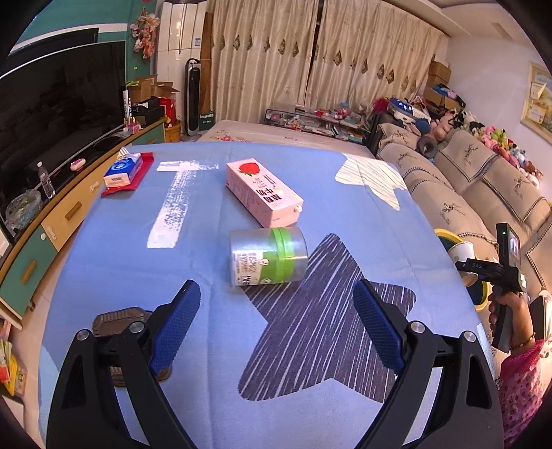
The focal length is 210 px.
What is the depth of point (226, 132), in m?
1.904
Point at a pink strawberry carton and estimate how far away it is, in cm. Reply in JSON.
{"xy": [271, 201], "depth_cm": 24.1}
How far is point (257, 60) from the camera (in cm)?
193.5
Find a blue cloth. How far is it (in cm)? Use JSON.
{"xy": [227, 404], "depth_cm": 11.8}
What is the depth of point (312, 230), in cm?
27.1
